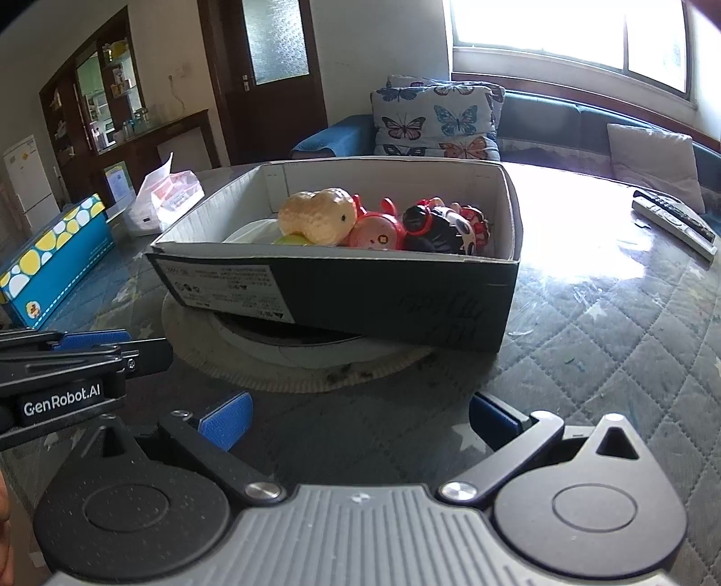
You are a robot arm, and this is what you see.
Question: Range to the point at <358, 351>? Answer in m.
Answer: 0.229 meters.

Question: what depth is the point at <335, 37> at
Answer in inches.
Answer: Around 59.9 inches.

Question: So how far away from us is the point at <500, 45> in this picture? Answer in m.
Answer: Its depth is about 1.735 meters.

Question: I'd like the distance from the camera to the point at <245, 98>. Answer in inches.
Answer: Close to 83.1 inches.

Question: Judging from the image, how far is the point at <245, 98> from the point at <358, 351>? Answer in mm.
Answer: Around 2686 millimeters.

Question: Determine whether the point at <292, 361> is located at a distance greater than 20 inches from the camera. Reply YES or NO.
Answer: NO

